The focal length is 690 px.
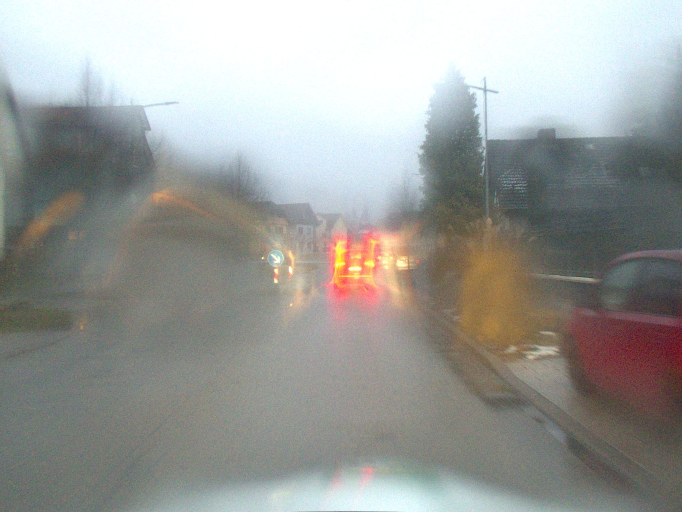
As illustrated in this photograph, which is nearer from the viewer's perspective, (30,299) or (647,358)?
(647,358)

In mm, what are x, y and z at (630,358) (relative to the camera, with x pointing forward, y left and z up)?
(5872, -2475, -832)

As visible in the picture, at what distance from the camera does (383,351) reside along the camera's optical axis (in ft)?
35.3

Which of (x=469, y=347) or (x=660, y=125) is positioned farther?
(x=660, y=125)

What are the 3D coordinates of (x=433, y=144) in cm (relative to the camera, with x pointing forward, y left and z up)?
(3807, -513, 592)

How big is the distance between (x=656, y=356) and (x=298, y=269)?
27.5 m

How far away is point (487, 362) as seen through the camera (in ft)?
31.5

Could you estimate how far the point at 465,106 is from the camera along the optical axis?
37.6m

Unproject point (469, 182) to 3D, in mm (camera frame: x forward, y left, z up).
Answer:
(37319, -6998, 3786)

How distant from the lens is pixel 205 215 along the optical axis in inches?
1854

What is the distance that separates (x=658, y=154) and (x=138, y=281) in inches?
1207

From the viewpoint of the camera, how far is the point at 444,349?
10966 millimetres

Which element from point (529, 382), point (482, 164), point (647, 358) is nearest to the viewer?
point (647, 358)

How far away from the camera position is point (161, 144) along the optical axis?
27.3m

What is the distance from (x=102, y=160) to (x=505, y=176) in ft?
78.6

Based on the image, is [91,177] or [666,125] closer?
[91,177]

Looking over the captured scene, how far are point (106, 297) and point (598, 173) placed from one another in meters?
28.8

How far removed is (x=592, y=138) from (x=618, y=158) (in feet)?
8.16

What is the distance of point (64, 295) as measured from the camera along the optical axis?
968 inches

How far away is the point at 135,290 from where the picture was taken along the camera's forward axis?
87.9 ft

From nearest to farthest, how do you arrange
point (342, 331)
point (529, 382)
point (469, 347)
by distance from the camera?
point (529, 382)
point (469, 347)
point (342, 331)

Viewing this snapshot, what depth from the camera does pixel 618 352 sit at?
6211mm

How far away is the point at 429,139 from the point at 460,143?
6.15ft
